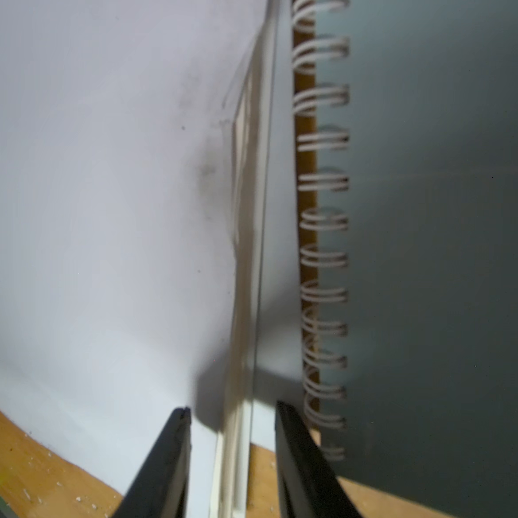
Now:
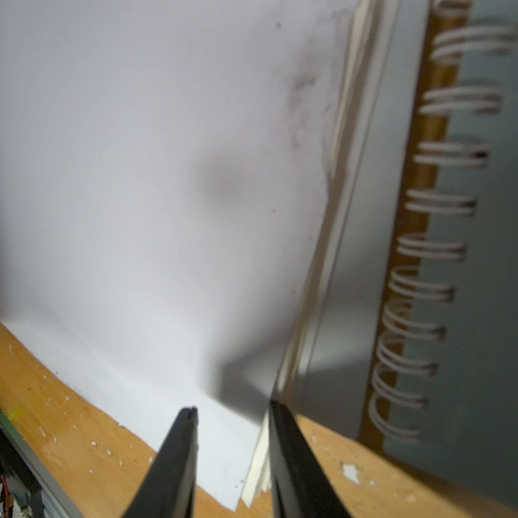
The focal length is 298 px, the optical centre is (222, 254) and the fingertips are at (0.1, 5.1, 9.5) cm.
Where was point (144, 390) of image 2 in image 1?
[116, 436]
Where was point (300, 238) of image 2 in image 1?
[221, 293]
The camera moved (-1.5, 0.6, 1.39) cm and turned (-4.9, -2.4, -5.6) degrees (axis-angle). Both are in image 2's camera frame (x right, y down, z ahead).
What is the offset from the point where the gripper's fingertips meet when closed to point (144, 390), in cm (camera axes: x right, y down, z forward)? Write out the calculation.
In image 1: (116, 436)
Lens distortion: small
Corrected for the turn = (116, 436) rotated by (4.9, 2.4, 5.6) degrees = (119, 391)
Parallax in x = 119 - 144 = -25 px
Pixels from centre = 119 - 222 = -103 px
Depth = (focal length × move right - pixels from centre × move ahead) / parallax = (298 × (-1.5) - (-103) × 1.39) / (-25) = (-447 - (-143.17)) / (-25) = -303.83 / (-25) = 12.2 cm
Right of the camera ≈ -3.2 cm
Down from the camera ≈ 5.2 cm
From the fingertips = (right, down, depth) - fingertips = (-3.2, 5.2, 12.2) - (0.1, 5.1, 9.5) = (-3.3, 0.1, 2.7) cm
Between the fingers? no
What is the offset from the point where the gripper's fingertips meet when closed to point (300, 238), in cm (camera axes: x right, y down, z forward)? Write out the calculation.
In image 1: (221, 293)
Lens distortion: small
Corrected for the turn = (221, 293) rotated by (4.9, 2.4, 5.6) degrees = (231, 268)
Parallax in x = 231 - 300 = -69 px
Pixels from centre = 231 - 222 = 9 px
Depth = (focal length × move right - pixels from centre × move ahead) / parallax = (298 × (-1.5) - 9 × 1.39) / (-69) = (-447 - 12.51) / (-69) = -459.51 / (-69) = 6.7 cm
Right of the camera = (x - centre x) × depth / focal length = (300 - 222) × 6.7 / 298 = 1.8 cm
Down from the camera = (y - centre y) × depth / focal length = (238 - 254) × 6.7 / 298 = -0.4 cm
From the fingertips = (right, down, depth) - fingertips = (1.8, -0.4, 6.7) - (0.1, 5.1, 9.5) = (1.7, -5.5, -2.8) cm
Between the fingers? no
